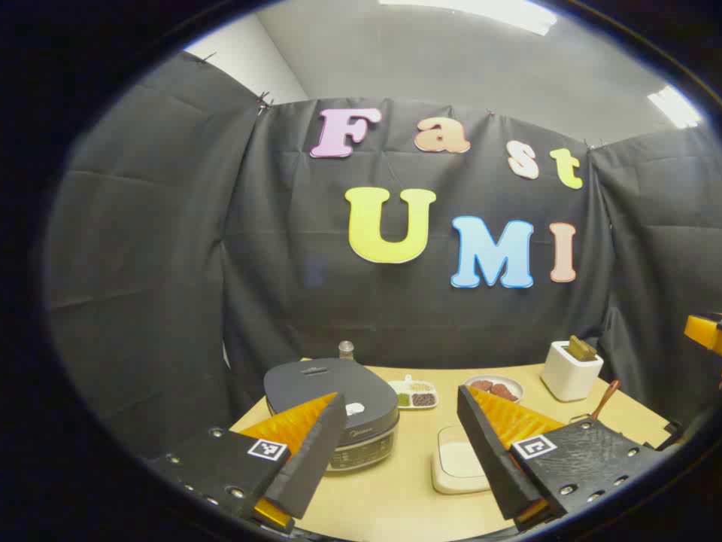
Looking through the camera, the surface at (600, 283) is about 0.705 m away.
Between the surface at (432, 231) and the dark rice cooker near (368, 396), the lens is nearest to the dark rice cooker near (368, 396).
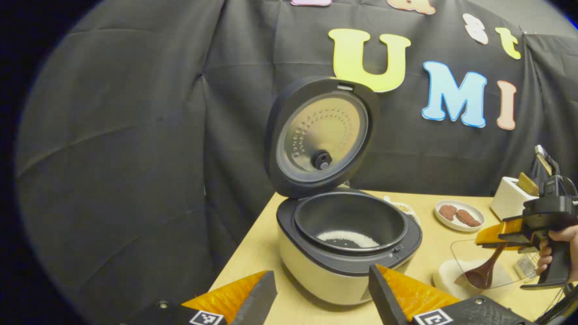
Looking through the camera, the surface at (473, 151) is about 0.677 m away.
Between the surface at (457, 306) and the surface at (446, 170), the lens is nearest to the surface at (457, 306).
